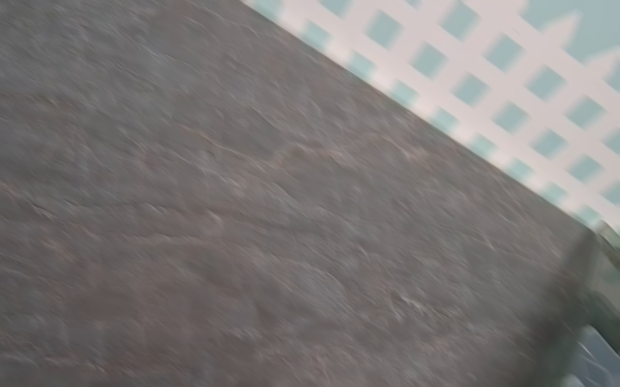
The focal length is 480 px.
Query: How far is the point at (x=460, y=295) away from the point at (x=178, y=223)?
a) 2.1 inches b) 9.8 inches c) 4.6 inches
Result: b
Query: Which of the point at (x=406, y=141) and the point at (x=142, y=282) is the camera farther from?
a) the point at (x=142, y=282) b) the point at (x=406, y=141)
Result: b
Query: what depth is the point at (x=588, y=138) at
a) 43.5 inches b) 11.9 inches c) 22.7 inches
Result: c
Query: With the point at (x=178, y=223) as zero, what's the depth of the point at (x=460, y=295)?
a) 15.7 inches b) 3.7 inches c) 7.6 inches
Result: b
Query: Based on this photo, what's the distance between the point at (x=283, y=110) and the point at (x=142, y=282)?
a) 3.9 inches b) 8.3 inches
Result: b
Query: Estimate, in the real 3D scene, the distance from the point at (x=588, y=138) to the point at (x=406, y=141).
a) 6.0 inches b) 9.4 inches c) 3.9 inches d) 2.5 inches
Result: b
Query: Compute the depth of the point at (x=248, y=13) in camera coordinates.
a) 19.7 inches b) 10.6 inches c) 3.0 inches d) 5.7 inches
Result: a
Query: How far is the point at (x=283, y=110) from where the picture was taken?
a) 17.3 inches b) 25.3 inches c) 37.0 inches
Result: a
